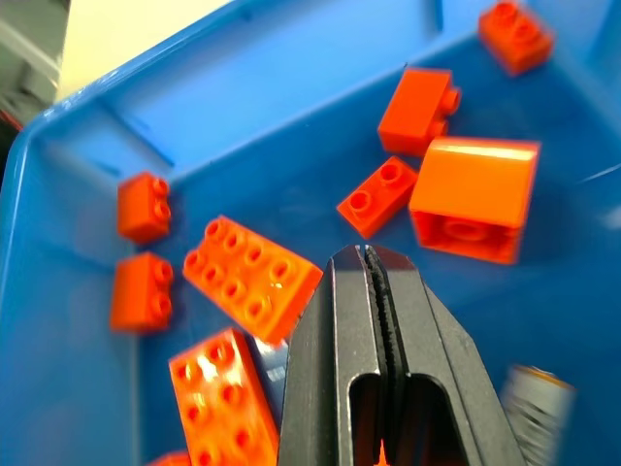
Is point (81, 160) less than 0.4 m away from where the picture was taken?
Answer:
yep
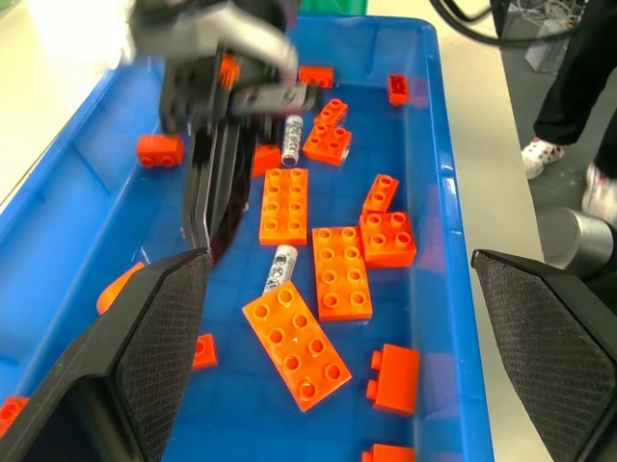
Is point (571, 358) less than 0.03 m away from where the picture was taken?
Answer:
nope
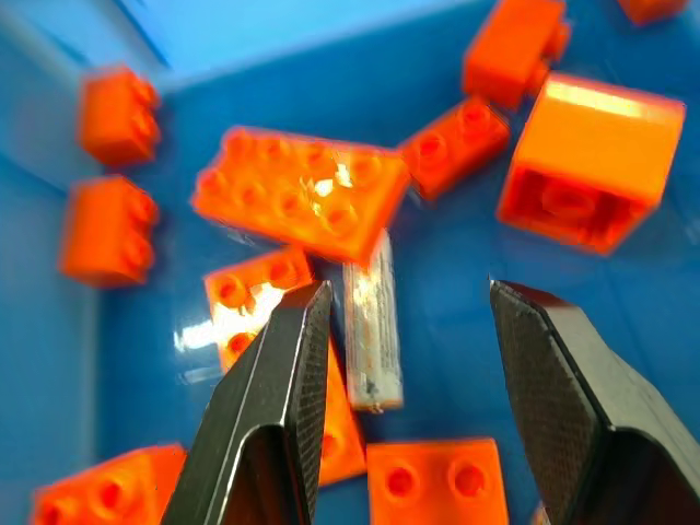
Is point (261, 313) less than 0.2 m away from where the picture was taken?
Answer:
yep
